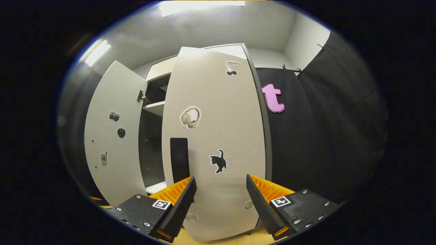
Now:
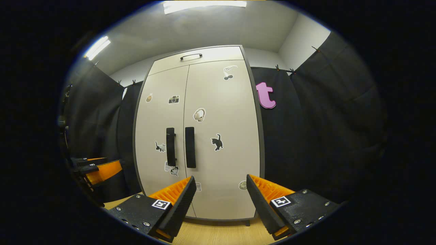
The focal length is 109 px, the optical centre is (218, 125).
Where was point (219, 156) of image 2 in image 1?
[219, 174]
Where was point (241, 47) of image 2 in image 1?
[243, 45]
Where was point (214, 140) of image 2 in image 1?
[214, 158]
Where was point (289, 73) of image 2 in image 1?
[296, 73]
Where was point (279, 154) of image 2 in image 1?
[288, 162]
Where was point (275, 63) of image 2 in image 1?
[282, 63]
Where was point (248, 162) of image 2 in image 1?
hidden
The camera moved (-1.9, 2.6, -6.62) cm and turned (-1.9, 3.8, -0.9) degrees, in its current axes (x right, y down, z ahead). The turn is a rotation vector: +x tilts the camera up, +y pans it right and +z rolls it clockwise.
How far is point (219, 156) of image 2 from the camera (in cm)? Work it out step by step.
In image 1: (219, 174)
Lens distortion: too large to triangulate
Depth ≈ 32.2 cm
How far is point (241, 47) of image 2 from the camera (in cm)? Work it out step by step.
In image 1: (243, 45)
Lens distortion: too large to triangulate
Depth ≈ 40.6 cm
